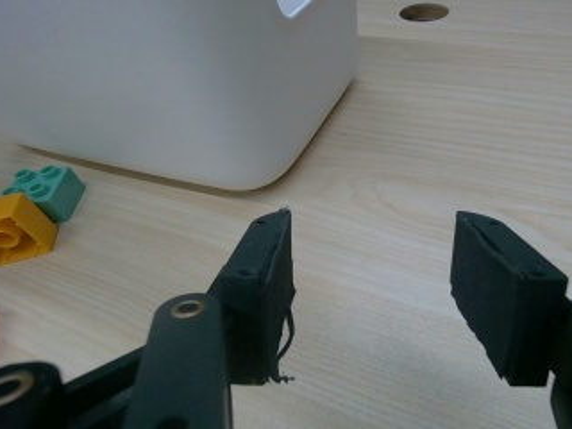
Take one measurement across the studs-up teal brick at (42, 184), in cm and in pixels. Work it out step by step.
Actual size ≈ 3.9 cm
Edges: (21, 172), (75, 203)
Size in the image = sqrt((75 - 21)^2 + (203 - 172)^2) = 62 px
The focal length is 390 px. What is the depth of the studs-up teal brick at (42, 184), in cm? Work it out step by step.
Distance from the camera = focal length * actual size / size in the image = 390 * 3.9 / 62 = 24.5 cm
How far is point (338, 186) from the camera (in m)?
0.228
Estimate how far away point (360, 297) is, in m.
0.177
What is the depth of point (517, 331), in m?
0.073
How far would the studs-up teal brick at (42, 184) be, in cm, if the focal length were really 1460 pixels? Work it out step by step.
Distance from the camera = focal length * actual size / size in the image = 1460 * 3.9 / 62 = 91.8 cm
